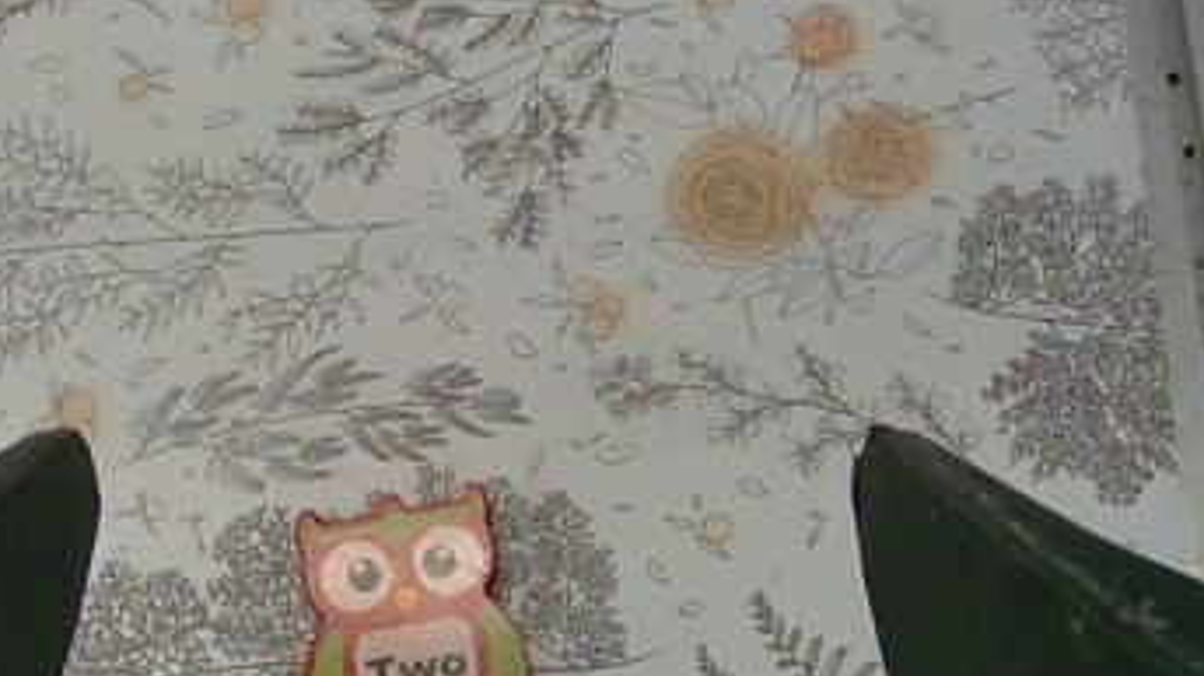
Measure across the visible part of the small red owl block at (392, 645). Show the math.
True size ≈ 5.0 cm
Edges: (310, 660), (513, 625)
Size in pixels = √((513 − 310)² + (660 − 625)²) = 206 px
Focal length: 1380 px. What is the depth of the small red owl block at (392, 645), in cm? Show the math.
Depth = focal length × true size / size in pixels = 1380 × 5.0 / 206 = 33.5 cm
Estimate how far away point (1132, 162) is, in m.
0.38
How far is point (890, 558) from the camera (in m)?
0.14
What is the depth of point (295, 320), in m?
0.38
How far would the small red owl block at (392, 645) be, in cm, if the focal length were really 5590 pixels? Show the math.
Depth = focal length × true size / size in pixels = 5590 × 5.0 / 206 = 135.7 cm
